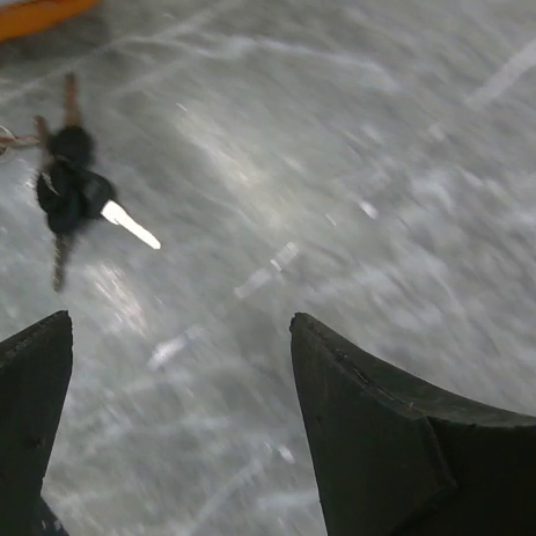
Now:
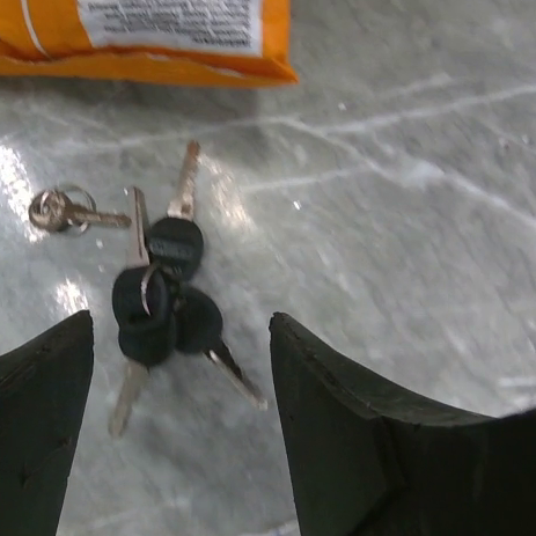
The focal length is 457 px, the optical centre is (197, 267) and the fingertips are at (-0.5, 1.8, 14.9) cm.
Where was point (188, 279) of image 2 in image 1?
[82, 166]
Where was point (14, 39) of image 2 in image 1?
out of view
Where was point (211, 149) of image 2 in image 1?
[84, 75]
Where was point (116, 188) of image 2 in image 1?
[25, 119]
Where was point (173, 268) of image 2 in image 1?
[70, 161]
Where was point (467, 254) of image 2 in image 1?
[286, 95]
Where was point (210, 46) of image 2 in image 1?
out of view
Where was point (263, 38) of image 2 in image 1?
out of view
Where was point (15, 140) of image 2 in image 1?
out of view
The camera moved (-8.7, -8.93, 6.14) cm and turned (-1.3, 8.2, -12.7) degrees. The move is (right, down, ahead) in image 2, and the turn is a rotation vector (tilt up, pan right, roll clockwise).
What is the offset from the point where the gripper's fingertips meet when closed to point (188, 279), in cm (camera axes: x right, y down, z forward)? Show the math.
Match in image 1: (82, 166)
Lens distortion: small
With the camera's turn undone = (82, 166) rotated by (1.3, -8.2, 12.7) degrees = (37, 119)
Shift in y = 119 - 279 = -160 px
Pixels from centre = 119 - 267 = -148 px
Depth = (focal length * move down - pixels from centre * move ahead) / shift = (457 * (-8.93) - (-148) * 6.14) / (-160) = (-4081.01 - (-908.72)) / (-160) = -3172.29 / (-160) = 19.8 cm
Right of the camera = (x - centre x) * depth / focal length = (188 - 197) * 19.8 / 457 = -0.4 cm
Down from the camera = (y - centre y) * depth / focal length = (279 - 267) * 19.8 / 457 = 0.5 cm
Offset = (right, down, depth) - fingertips = (-0.4, 0.5, 19.8) - (-0.5, 1.8, 14.9) = (0.1, -1.3, 4.9) cm
Would the fingertips close on that exact spot? no
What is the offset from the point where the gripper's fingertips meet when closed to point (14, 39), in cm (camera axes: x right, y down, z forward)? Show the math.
Match in image 1: out of view, so can't triangulate
Estimated depth ≈ 17.0 cm
Right of the camera ≈ -6.9 cm
Down from the camera ≈ -8.6 cm
Offset = (right, down, depth) - fingertips = (-6.9, -8.6, 17.0) - (-0.5, 1.8, 14.9) = (-6.4, -10.4, 2.1) cm
Would the fingertips close on that exact spot? no
